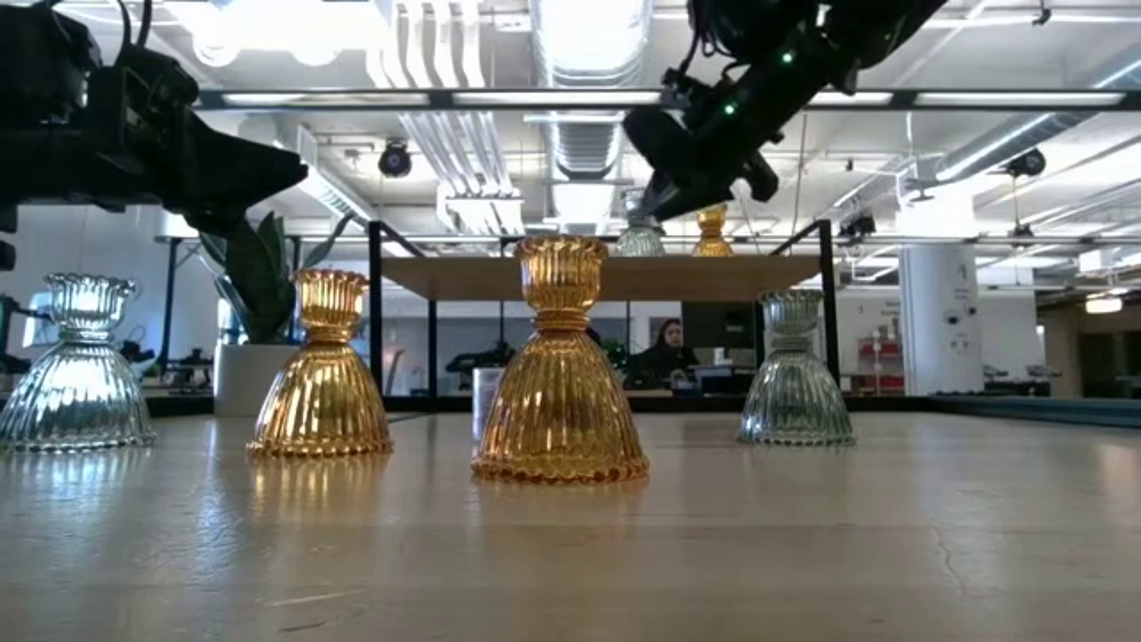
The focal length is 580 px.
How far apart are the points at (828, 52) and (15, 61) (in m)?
0.583
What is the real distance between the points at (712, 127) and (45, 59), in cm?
50.2
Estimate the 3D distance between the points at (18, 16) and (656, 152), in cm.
46.2
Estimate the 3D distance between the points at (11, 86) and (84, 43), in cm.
6.3
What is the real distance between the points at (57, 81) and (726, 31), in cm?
50.6
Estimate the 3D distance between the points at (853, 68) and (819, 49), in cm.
3.1
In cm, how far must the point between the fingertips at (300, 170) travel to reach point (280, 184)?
2.2
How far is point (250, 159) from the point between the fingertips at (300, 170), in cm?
3.6
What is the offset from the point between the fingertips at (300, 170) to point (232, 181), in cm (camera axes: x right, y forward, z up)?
-3.3, -3.4, -1.6
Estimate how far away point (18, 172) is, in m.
0.396
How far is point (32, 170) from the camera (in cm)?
39.6
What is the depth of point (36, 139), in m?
0.396
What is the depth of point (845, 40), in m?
0.461
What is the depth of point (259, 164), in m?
0.423
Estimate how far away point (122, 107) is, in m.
0.344
